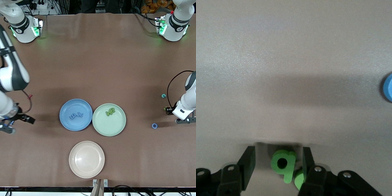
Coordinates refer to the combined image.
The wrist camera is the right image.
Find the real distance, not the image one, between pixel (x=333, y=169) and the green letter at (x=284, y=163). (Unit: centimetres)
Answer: They're about 5.2 cm apart.
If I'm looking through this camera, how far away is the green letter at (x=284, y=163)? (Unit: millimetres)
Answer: Roughly 166 mm.
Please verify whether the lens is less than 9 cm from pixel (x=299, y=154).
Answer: nope
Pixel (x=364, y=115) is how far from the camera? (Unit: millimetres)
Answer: Its depth is about 161 mm.
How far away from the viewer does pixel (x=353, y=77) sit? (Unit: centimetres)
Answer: Depth: 15.5 cm.
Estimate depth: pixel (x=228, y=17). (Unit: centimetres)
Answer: It's about 14.5 cm away.
